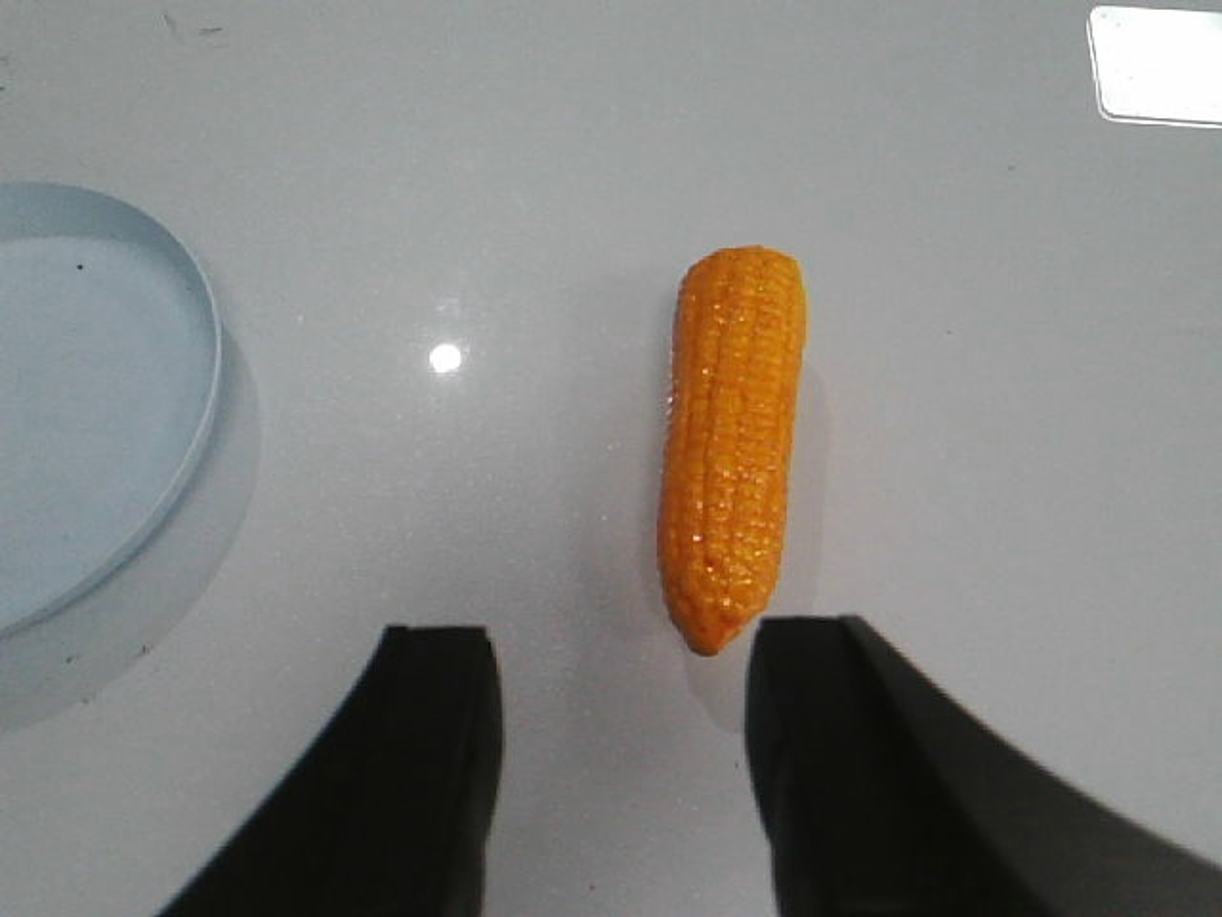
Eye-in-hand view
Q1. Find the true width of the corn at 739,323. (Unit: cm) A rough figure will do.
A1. Around 4 cm across.

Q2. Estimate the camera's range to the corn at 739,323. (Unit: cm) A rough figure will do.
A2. Looks like 30 cm.

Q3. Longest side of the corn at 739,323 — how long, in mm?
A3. 132 mm, roughly.

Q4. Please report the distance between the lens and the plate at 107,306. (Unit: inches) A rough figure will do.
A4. 14 in from the camera.

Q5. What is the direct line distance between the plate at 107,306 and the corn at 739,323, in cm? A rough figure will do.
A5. It's about 24 cm.

